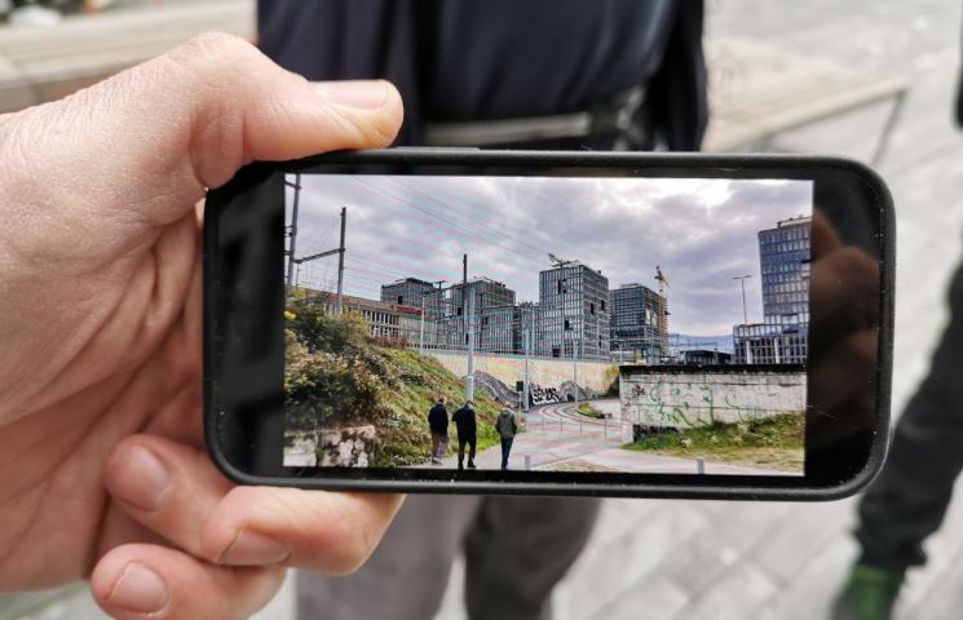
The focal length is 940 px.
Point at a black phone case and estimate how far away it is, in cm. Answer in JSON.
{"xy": [570, 158], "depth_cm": 19.8}
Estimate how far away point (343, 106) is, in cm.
20.5
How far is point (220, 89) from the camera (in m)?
0.199
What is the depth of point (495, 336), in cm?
20.9
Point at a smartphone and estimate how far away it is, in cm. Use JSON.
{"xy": [550, 324], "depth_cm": 20.8}
